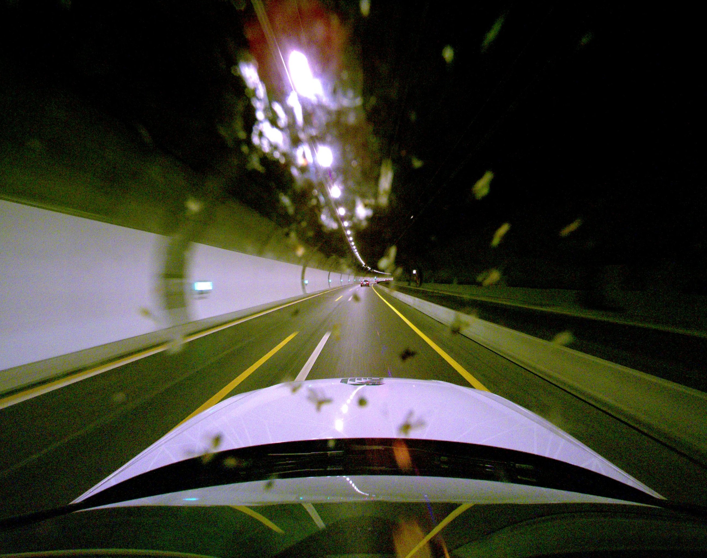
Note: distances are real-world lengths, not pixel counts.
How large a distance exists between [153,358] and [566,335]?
31.9 ft

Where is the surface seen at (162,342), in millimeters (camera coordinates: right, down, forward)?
(-4826, 1575, 6507)

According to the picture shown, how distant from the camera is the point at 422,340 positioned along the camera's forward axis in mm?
6544

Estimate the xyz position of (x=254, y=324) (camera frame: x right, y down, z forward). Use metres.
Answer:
(-3.67, 1.64, 9.31)

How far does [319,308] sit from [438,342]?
9.26 metres

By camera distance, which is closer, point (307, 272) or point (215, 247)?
point (215, 247)

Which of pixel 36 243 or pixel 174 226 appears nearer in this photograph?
pixel 36 243

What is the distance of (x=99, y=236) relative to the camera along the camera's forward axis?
6544 mm

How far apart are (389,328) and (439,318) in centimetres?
211

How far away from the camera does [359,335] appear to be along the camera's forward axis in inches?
282

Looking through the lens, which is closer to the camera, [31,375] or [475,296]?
[31,375]

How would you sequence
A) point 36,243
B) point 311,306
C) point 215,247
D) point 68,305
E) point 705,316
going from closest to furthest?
1. point 36,243
2. point 68,305
3. point 705,316
4. point 215,247
5. point 311,306

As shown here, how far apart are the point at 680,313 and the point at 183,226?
16.4m

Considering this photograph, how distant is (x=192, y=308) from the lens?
10.2m

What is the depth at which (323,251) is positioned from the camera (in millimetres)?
33930

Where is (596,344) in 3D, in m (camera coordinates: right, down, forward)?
(5.27, 1.47, 5.86)

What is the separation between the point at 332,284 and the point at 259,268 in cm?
3640

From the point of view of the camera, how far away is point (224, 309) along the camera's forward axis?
1233 centimetres

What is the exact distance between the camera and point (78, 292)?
6157 millimetres

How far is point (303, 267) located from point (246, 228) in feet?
50.7

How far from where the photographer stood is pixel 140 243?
779cm

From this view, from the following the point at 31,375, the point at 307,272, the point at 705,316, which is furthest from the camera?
the point at 307,272

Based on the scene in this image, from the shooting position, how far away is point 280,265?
822 inches
